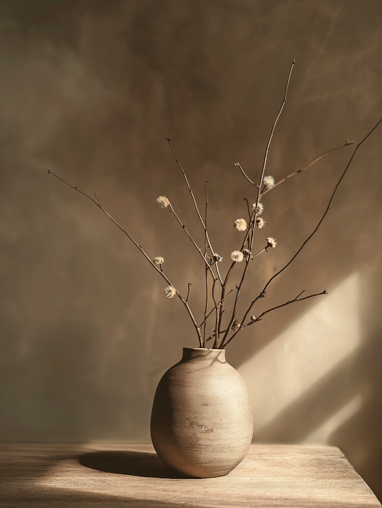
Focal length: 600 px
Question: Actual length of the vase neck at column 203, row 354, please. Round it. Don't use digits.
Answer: seven centimetres

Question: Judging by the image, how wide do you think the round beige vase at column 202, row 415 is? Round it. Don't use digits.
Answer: fifteen centimetres

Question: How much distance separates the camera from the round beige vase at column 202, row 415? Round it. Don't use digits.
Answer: eighty-nine centimetres

